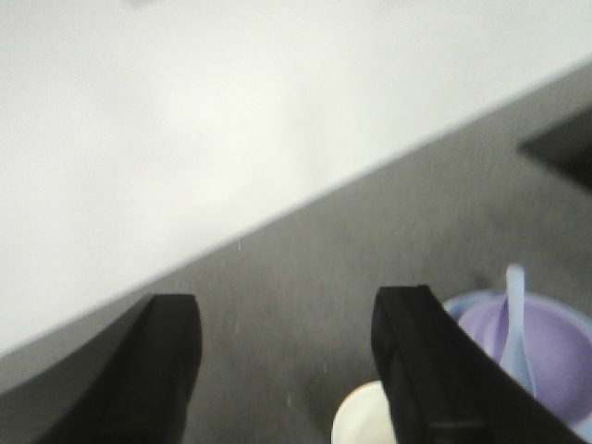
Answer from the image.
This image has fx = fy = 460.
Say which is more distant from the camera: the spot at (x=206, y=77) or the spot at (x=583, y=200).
The spot at (x=583, y=200)
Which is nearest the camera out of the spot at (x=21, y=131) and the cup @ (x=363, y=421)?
The cup @ (x=363, y=421)
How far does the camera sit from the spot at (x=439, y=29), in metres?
About 0.689 metres
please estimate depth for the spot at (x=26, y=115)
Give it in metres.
About 0.498 metres
